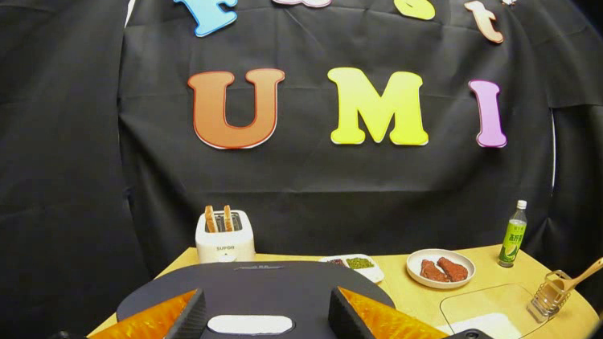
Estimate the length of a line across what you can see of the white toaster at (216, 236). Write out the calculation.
True span ≈ 11.9 cm
Endpoints: (195, 237), (252, 235)
Span in pixels = √((252 - 195)² + (237 - 235)²) = 57 px
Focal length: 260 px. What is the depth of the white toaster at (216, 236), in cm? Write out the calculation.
Depth = focal length · true span / span in pixels = 260 · 11.9 / 57 = 54.3 cm
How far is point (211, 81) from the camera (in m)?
0.775
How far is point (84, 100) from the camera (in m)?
0.607
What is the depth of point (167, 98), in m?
0.775
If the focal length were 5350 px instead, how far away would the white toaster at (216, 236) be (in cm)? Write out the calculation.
Depth = focal length · true span / span in pixels = 5350 · 11.9 / 57 = 1116.9 cm
